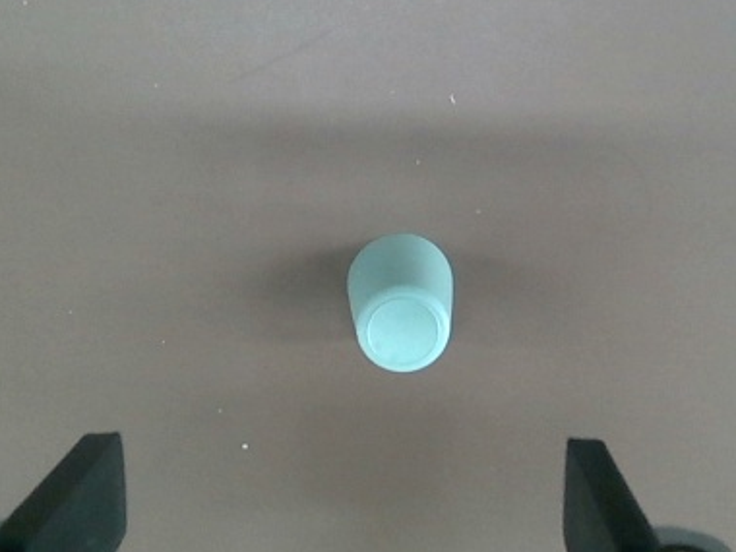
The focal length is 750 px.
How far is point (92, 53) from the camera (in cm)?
49.3
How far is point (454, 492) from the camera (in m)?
0.570
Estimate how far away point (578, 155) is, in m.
0.516
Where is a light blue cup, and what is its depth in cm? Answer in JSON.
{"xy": [399, 281], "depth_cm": 45.4}
